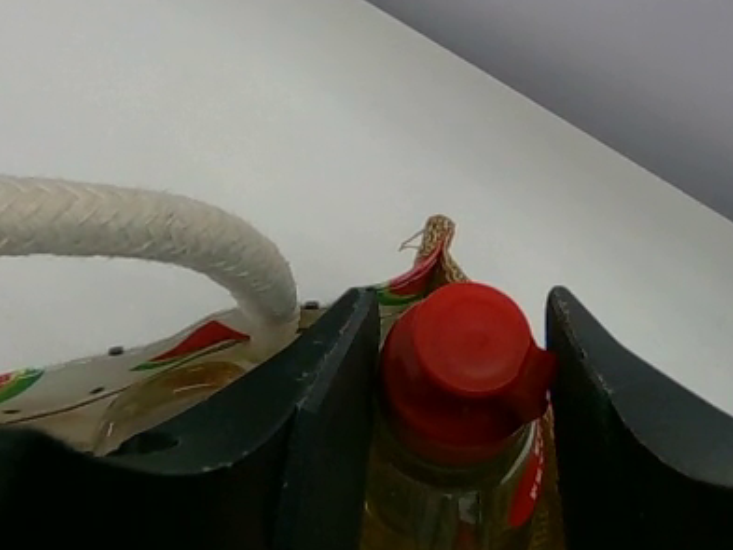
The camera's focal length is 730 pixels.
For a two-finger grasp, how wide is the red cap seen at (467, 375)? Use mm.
30
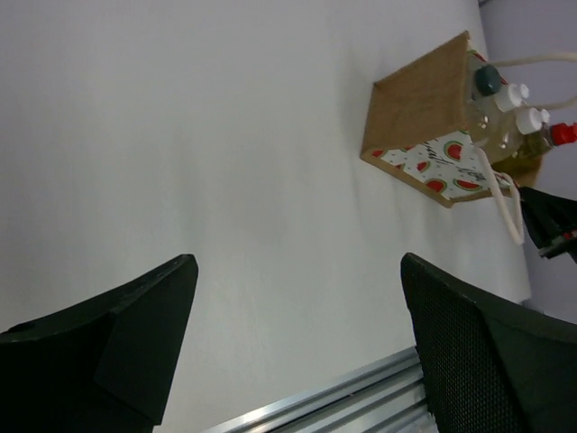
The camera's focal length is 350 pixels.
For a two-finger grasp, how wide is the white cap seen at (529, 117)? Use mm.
33
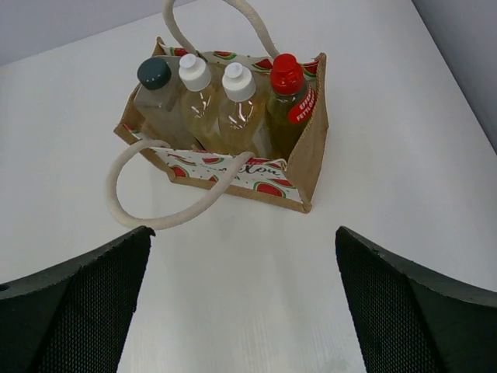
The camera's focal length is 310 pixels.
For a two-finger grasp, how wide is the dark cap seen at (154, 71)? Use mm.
35
